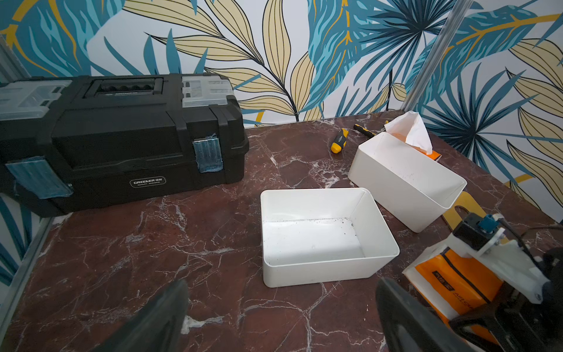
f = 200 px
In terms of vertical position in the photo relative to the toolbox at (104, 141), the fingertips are further down.
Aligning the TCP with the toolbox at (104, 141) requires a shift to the left.
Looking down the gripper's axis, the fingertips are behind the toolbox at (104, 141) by 240 millimeters.
